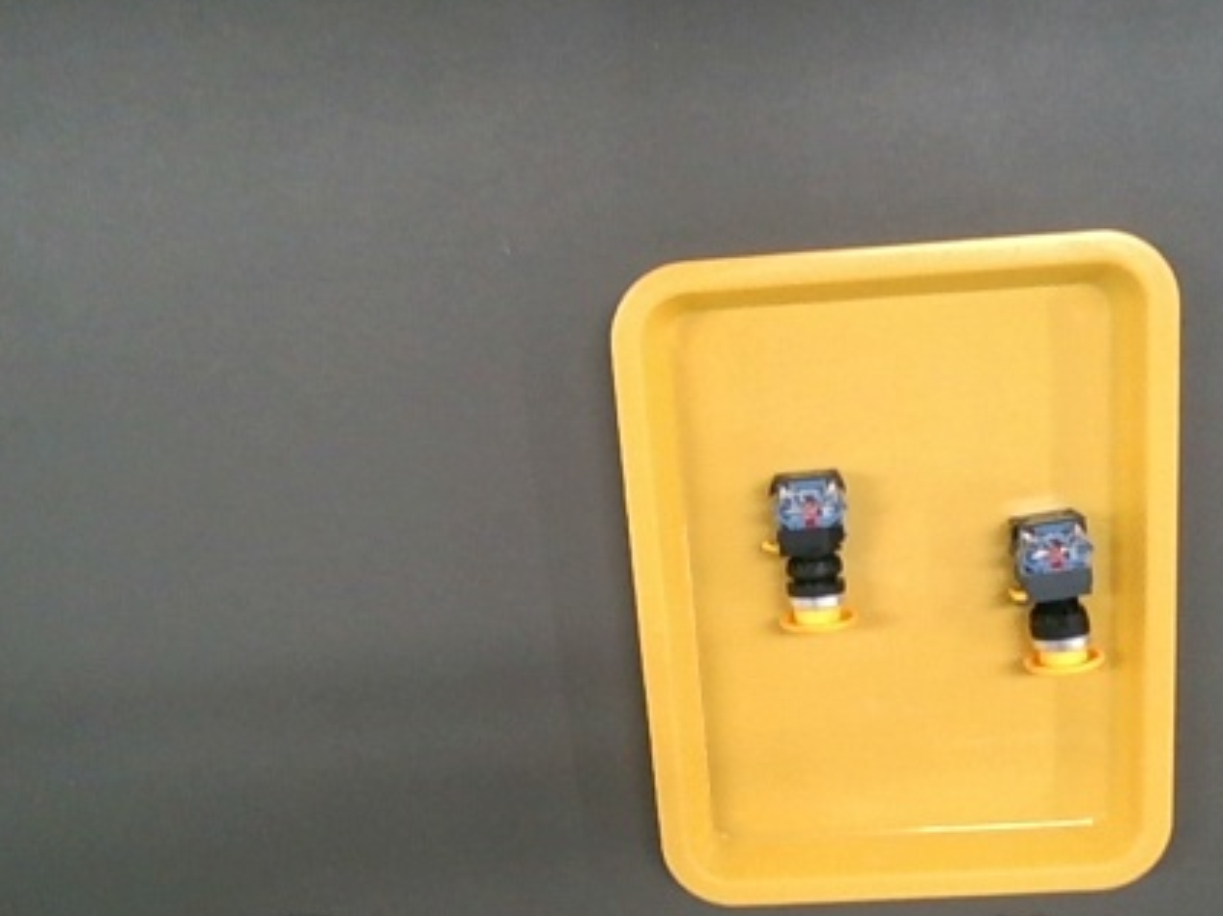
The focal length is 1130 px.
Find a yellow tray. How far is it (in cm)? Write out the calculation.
Location: (983, 384)
Opposite edges: (889, 247), (937, 894)
Apparent span = √((937 - 889)² + (894 - 247)²) = 649 px
Real span ≈ 33.4 cm
Distance from the camera = focal length · real span / apparent span = 1130 · 33.4 / 649 = 58.2 cm
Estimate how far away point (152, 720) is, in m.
0.630
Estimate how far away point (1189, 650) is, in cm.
58.5
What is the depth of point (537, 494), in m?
0.587
